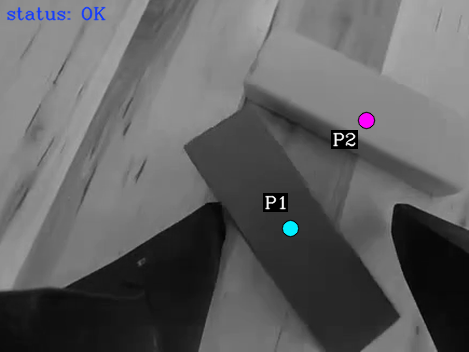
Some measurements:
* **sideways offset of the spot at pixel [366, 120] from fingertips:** 12 mm right
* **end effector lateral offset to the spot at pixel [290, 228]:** 8 mm left
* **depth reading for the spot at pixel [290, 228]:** 89 mm
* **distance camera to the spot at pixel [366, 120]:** 94 mm
